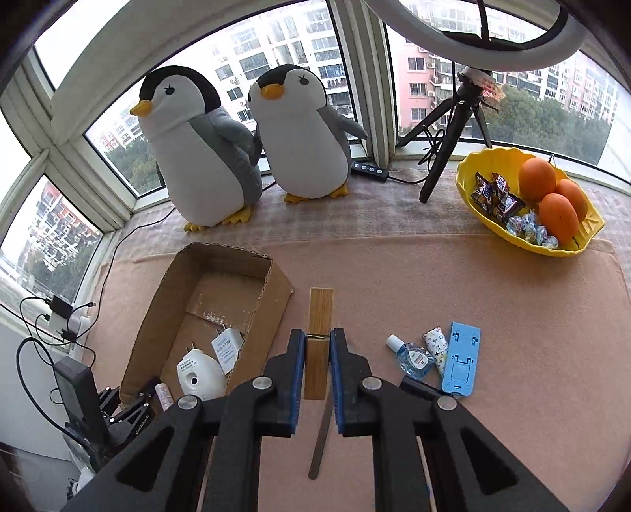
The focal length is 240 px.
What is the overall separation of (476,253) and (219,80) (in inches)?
19.10

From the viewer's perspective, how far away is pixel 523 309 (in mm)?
218

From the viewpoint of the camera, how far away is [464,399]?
0.644 feet

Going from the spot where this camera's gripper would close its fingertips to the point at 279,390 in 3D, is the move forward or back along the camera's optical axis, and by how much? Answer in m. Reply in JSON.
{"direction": "back", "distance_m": 0.055}

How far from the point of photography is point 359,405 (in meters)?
0.07

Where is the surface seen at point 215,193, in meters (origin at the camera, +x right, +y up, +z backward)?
(-0.165, 0.130, -0.355)

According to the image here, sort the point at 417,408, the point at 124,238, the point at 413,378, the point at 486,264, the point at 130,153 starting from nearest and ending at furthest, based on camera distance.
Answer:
the point at 417,408 → the point at 413,378 → the point at 486,264 → the point at 130,153 → the point at 124,238

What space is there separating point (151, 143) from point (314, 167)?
0.888ft

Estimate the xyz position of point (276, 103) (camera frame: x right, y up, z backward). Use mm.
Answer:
(-50, 211, -246)

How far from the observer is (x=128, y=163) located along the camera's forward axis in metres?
0.46

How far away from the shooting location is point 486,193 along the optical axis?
0.881 ft

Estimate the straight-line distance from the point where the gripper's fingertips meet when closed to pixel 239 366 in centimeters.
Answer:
12.6

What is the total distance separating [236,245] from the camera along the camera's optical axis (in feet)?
1.24

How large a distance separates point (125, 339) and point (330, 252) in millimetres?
414

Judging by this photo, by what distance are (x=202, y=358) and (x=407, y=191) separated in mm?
367

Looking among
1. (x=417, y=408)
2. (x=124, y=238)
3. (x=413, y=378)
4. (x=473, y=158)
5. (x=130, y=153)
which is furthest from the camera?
(x=124, y=238)

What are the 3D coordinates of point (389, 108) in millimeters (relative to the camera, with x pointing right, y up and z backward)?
(111, 255, -300)

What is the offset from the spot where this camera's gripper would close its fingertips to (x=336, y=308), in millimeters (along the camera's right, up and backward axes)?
(23, -5, -155)

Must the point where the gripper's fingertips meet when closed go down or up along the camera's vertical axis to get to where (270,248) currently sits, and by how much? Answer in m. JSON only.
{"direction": "up", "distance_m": 0.073}

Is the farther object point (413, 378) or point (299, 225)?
point (299, 225)

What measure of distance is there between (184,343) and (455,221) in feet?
1.41

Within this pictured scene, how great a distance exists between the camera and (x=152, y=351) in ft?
0.92

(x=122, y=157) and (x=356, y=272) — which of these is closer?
(x=356, y=272)

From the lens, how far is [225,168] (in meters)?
0.33

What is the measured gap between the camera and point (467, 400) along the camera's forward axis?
7.67 inches

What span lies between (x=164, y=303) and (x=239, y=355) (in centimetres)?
17.2
